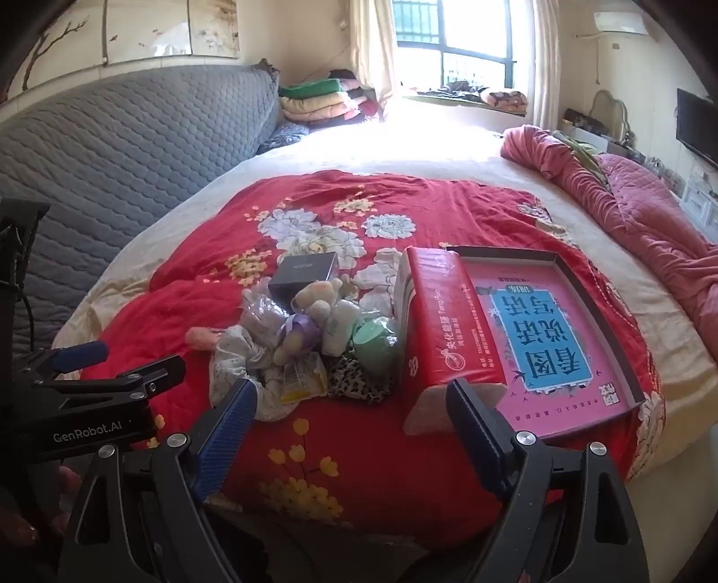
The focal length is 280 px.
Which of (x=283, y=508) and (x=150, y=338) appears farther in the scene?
(x=150, y=338)

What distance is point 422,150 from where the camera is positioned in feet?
3.284

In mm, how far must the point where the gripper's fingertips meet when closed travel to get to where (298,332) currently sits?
111

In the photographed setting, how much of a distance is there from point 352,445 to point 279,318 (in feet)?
0.497

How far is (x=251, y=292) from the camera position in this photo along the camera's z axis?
0.372 m

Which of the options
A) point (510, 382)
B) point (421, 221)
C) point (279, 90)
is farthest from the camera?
point (279, 90)

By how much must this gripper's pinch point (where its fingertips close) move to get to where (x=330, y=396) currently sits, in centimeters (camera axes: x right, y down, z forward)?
(-2.4, 5.2, 13.7)

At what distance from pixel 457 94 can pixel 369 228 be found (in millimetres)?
3007

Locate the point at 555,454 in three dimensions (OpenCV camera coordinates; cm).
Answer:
(6.6, 4.8, 6.3)

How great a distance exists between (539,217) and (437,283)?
20.82 inches

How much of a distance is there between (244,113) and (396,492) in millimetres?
1603

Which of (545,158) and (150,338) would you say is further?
(545,158)

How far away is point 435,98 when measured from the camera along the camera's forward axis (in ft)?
7.186

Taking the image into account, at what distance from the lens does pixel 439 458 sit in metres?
0.218

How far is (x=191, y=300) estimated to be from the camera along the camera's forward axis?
38.4 cm

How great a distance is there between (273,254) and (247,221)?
182 mm

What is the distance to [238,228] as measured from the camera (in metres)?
0.550

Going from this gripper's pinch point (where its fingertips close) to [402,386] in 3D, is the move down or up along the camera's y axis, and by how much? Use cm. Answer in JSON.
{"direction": "down", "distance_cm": 3.5}

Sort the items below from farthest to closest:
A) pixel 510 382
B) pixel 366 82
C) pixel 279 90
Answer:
1. pixel 366 82
2. pixel 279 90
3. pixel 510 382

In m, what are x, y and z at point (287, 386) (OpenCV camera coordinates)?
(-0.065, 0.078, 0.262)

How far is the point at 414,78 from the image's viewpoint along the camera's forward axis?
243.3cm

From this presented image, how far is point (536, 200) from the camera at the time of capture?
0.614 metres

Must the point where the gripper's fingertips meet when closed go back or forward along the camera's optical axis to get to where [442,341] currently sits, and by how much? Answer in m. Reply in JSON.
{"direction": "forward", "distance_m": 0.078}

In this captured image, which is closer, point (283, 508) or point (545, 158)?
point (283, 508)

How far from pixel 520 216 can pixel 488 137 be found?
135.1 centimetres

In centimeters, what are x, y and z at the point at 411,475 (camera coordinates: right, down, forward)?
(5.2, 15.1, 21.1)

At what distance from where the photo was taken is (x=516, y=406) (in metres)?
0.238
